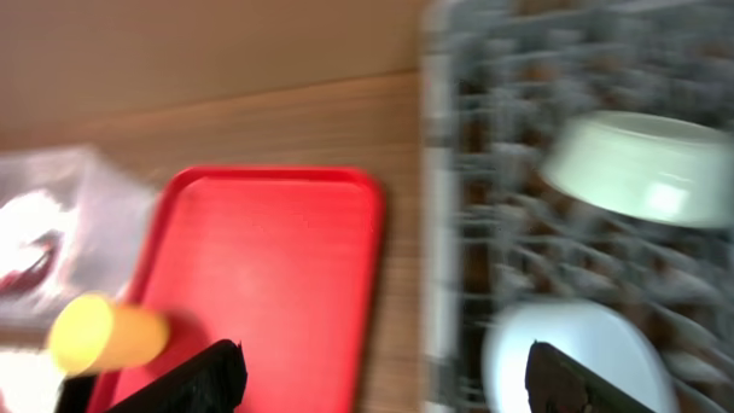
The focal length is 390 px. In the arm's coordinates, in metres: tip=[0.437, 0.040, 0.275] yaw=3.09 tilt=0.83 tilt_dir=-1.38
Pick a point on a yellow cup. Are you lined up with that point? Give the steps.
Yellow cup: pixel (109, 336)
Going straight down, the gripper lands at: (454, 367)
Gap right in the image: about -0.322 m
Gap up in the image: about 0.023 m
Image right, in the arm's axes = (cos(yaw), sin(yaw)) = (cos(3.09), sin(3.09)) = (-0.999, 0.052)
Image up, in the arm's axes = (-sin(yaw), cos(yaw)) = (-0.052, -0.999)
Move = gap right * image right + gap up * image up = -0.322 * (-0.999, 0.052) + 0.023 * (-0.052, -0.999) = (0.320, -0.040) m
New position = tip + move = (0.437, 0.040) + (0.320, -0.040) = (0.757, 0.000) m
Distance to move = sqrt(0.320^2 + (-0.040)^2) = 0.322 m
Lined up (within 0.02 m)? 0.322 >= 0.02, so no
